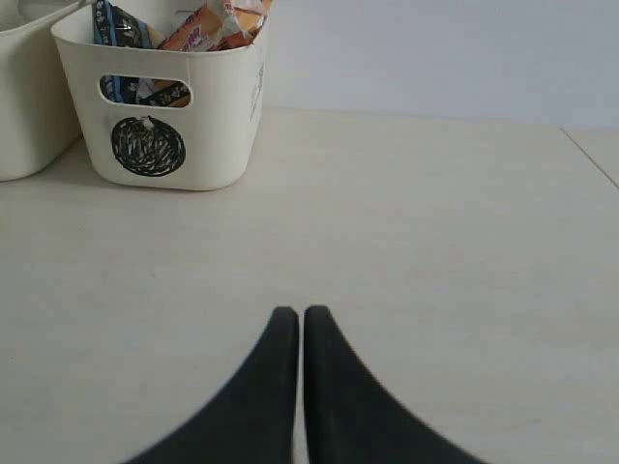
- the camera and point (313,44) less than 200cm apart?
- yes
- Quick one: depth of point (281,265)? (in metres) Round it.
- 0.40m
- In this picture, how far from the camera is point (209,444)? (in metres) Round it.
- 0.06m
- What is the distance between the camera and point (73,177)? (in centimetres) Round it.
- 49cm
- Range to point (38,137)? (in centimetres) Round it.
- 46cm
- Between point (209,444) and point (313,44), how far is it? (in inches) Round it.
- 24in
